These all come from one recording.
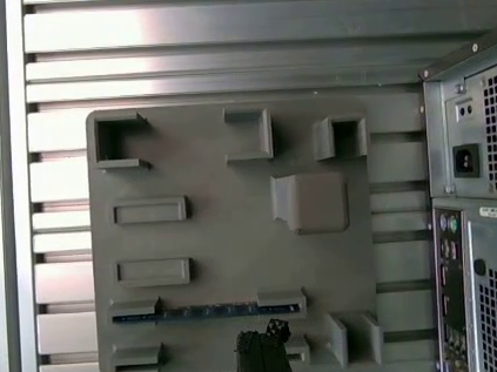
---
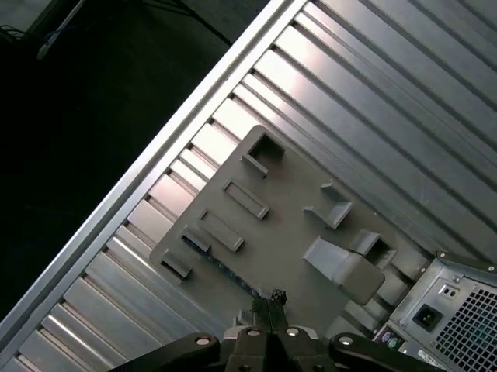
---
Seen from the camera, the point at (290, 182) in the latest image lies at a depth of 365mm.
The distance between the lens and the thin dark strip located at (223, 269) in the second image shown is 354mm.
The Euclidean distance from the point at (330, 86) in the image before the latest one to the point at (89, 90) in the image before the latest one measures 193mm.
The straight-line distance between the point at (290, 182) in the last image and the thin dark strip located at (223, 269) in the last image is 128mm.
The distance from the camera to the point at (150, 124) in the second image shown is 1194mm.
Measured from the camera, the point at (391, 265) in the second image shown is 373mm away.
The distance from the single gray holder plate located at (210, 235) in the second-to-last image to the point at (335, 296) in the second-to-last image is 108mm.
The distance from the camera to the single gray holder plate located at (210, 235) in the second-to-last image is 361mm.
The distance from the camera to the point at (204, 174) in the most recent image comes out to 369mm.
